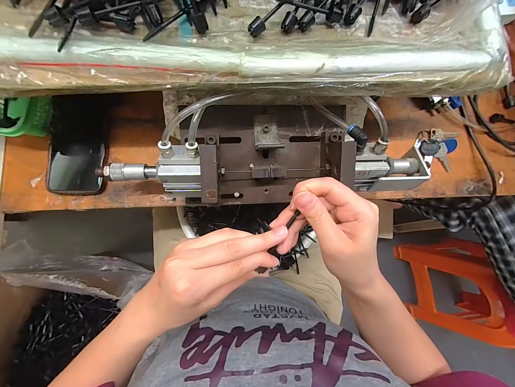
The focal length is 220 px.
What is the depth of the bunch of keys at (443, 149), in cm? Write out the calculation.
Edges: (447, 132), (447, 172)
Physical size ≈ 7.3 cm
Size in pixels = 172 - 132 = 40 px
Distance from the camera = focal length * physical size / size in pixels = 220 * 7.3 / 40 = 40.1 cm
